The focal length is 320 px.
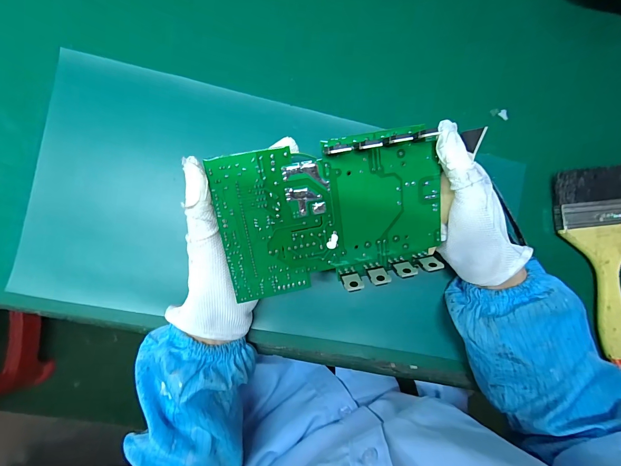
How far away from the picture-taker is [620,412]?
11.02 inches

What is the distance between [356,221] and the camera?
0.860 ft

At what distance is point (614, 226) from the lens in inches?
13.20

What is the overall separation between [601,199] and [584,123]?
89mm

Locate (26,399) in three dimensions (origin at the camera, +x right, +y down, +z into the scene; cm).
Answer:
(-79.8, 46.9, 90.6)

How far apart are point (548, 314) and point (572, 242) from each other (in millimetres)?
120

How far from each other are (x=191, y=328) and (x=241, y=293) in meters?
0.048

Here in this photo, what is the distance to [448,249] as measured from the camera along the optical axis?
286 millimetres

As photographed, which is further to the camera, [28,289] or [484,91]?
[484,91]

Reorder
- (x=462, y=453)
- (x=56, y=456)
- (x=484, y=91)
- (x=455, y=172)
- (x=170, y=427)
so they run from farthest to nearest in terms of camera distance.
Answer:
(x=56, y=456)
(x=484, y=91)
(x=170, y=427)
(x=455, y=172)
(x=462, y=453)

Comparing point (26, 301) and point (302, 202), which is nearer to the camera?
point (302, 202)

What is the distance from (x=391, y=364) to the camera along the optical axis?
32.9cm

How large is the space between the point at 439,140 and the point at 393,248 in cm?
9.3

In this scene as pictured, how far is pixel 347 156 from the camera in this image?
0.803 ft

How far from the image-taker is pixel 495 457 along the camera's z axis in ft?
0.672

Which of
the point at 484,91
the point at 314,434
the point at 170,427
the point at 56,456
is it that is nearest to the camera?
the point at 170,427

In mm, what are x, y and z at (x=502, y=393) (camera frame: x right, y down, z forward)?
(180, 150, 301)

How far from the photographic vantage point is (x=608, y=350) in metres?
0.338

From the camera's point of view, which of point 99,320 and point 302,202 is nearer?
point 302,202

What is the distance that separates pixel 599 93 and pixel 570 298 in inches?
9.95

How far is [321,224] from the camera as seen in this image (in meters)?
0.257

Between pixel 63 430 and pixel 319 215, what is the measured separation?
1164mm

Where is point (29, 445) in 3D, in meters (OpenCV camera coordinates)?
(-0.806, 0.610, 0.924)
